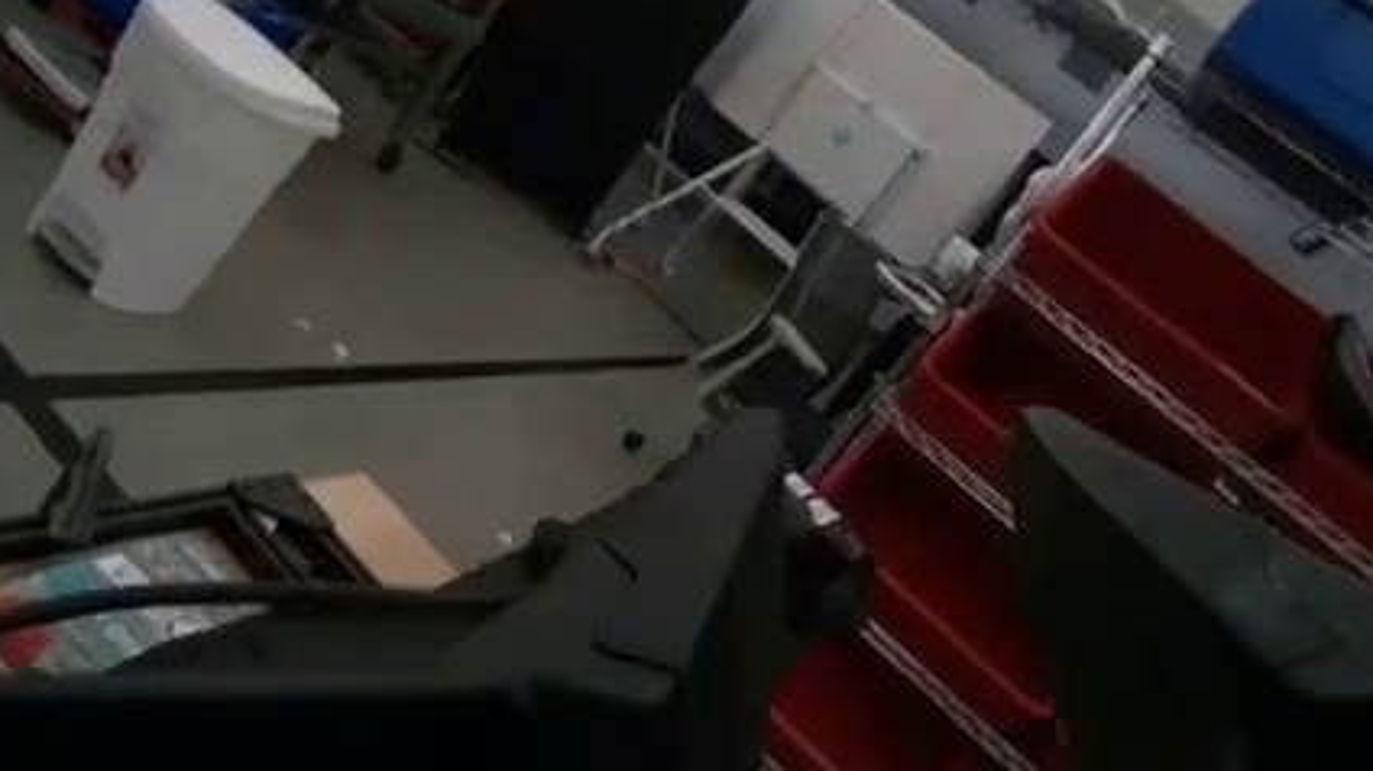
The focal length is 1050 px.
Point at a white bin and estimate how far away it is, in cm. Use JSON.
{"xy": [176, 144], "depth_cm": 219.4}
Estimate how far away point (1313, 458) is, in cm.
179.5
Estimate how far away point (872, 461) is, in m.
2.04
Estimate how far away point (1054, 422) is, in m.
0.10
